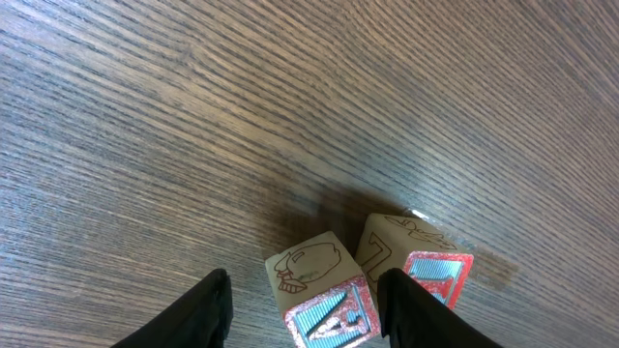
the small wooden cube at pixel (319, 284) from gripper fingertips: 0.8 cm
